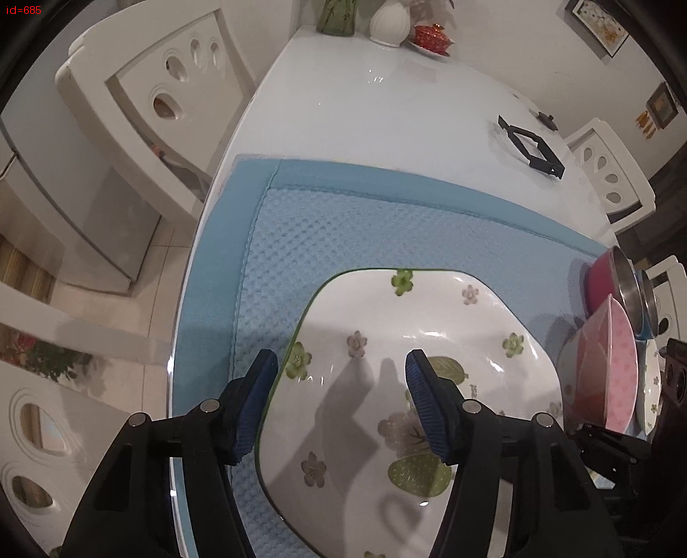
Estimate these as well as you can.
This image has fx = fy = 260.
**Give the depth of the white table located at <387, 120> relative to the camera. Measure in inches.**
10.1

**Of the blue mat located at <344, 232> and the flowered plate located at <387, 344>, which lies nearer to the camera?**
flowered plate

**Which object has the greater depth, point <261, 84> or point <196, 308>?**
point <261, 84>

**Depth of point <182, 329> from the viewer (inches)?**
5.2

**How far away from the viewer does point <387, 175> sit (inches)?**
8.1

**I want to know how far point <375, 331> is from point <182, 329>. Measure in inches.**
4.4

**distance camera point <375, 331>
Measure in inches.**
5.6

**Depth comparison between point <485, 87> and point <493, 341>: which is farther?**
point <485, 87>

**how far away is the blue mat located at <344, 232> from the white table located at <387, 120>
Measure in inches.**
7.1

